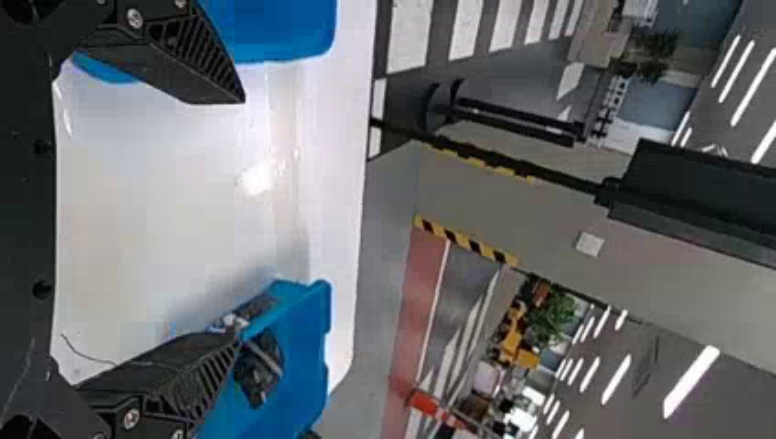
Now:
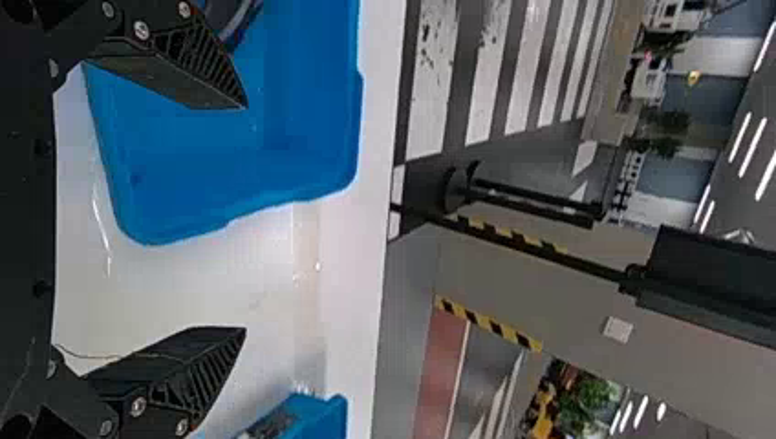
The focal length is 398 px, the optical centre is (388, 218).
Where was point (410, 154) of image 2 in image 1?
[392, 66]
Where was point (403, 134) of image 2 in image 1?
[384, 43]
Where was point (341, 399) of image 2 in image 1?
[324, 284]
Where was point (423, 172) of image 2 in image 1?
[405, 87]
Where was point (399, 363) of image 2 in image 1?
[381, 279]
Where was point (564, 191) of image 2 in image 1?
[548, 112]
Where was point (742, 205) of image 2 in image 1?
[718, 131]
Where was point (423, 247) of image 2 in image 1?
[404, 166]
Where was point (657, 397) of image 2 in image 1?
[620, 309]
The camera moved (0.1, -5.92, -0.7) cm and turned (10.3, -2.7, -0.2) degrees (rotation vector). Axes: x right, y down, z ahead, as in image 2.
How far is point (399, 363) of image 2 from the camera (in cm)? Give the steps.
Same point in image 1: (381, 279)
Lens distortion: small
With the camera's turn undone = (381, 279) rotated by (-10.3, 2.7, 0.2) degrees = (400, 355)
Shift in y = 355 - 363 = -8 px, too small to triangulate
Depth ~ 277.7 cm
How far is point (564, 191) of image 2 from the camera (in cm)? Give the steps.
Same point in image 1: (548, 112)
Lens distortion: small
With the camera's turn undone = (548, 112) rotated by (-10.3, 2.7, 0.2) degrees = (565, 185)
Shift in y = 185 - 191 = -6 px, too small to triangulate
Depth ~ 611.7 cm
